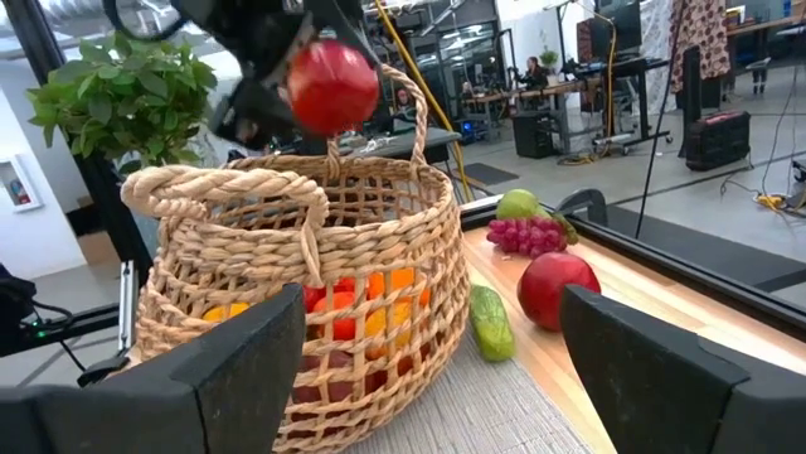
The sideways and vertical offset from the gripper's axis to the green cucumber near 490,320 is 7.7 centimetres to the right and 17.3 centimetres down.
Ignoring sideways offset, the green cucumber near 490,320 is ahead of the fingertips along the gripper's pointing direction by 25.3 centimetres.
